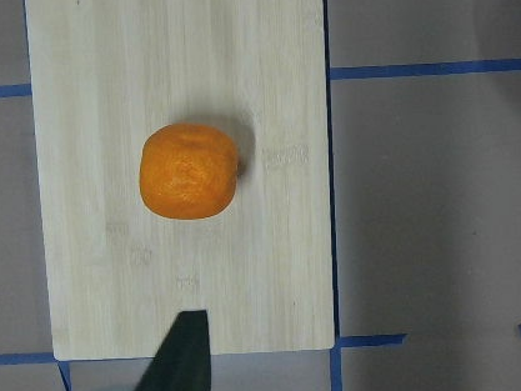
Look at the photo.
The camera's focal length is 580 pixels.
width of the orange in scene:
7.1 cm
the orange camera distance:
43.0 cm
